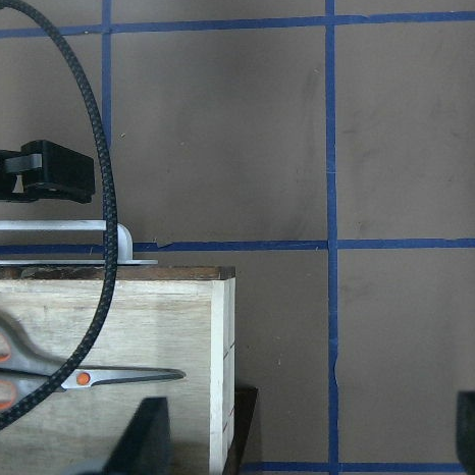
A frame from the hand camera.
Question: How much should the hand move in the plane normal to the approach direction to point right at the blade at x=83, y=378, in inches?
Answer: Left 6.7 inches, then down 3.3 inches

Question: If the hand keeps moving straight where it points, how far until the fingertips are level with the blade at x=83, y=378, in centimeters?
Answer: 21.6 centimeters

